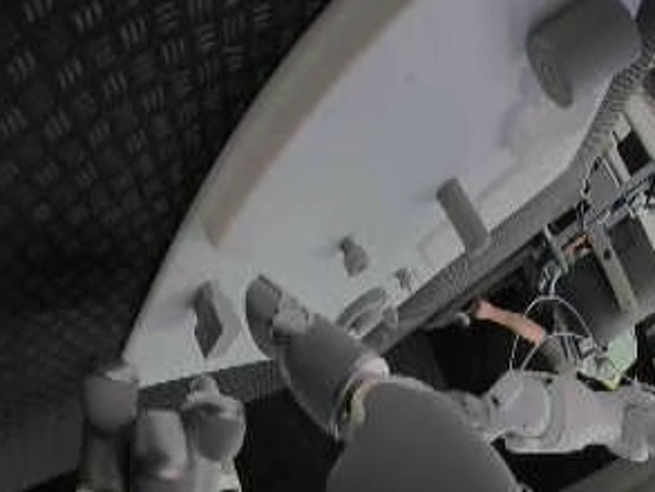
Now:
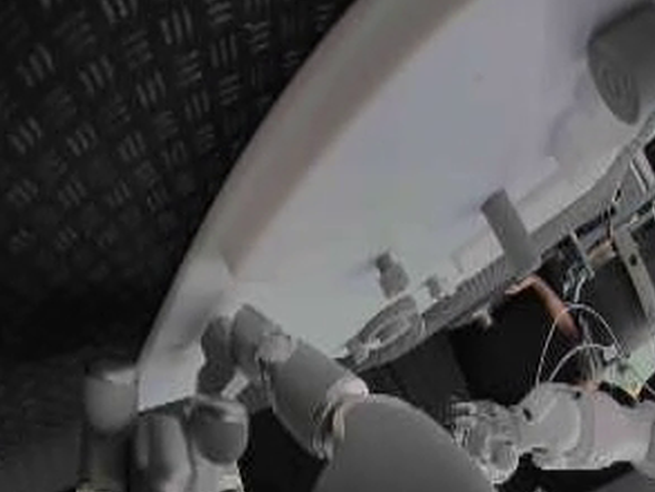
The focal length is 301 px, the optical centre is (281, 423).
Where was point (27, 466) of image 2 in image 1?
[21, 442]
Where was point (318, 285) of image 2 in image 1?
[289, 264]
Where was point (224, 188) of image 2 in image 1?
[208, 179]
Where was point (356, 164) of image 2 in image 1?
[315, 157]
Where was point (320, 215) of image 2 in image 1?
[287, 200]
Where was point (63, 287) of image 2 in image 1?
[70, 259]
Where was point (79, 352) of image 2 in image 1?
[77, 323]
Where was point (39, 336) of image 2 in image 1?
[44, 304]
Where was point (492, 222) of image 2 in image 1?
[449, 211]
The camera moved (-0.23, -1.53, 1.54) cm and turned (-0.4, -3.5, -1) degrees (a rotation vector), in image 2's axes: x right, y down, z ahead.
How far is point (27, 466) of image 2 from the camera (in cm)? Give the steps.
Match in image 1: (21, 442)
Lens distortion: too large to triangulate
Estimated depth ≈ 14.5 cm
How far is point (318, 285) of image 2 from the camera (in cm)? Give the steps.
Match in image 1: (289, 264)
Lens distortion: too large to triangulate
Estimated depth ≈ 12.0 cm
